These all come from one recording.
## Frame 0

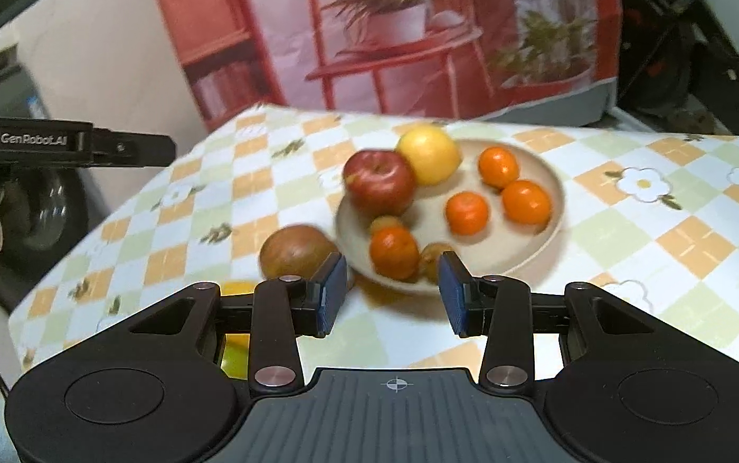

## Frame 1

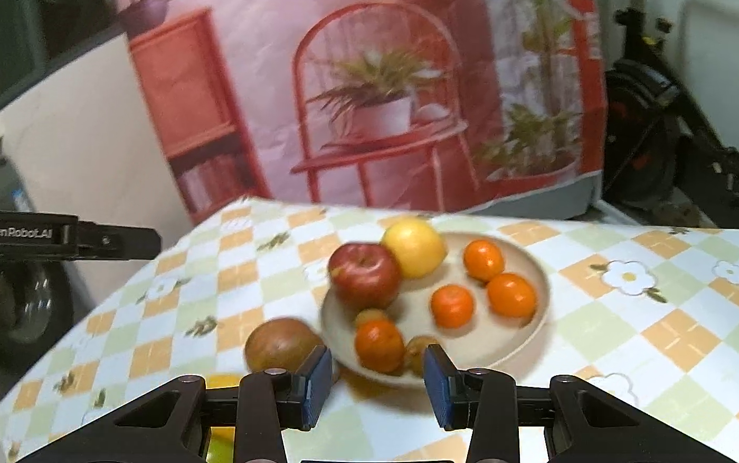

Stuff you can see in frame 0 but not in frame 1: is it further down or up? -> Down.
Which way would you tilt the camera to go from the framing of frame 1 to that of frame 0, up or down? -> Down.
